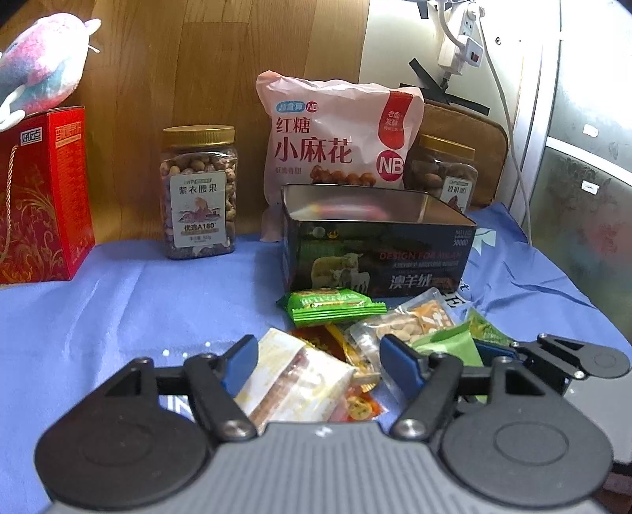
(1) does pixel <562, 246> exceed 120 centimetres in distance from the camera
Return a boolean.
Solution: false
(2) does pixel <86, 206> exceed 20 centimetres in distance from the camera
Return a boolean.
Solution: true
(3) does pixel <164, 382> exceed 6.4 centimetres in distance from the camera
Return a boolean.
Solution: true
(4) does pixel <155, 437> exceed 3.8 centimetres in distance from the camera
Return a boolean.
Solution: true
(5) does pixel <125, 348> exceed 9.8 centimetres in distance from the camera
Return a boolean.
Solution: true
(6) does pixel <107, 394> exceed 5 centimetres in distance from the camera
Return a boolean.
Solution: true
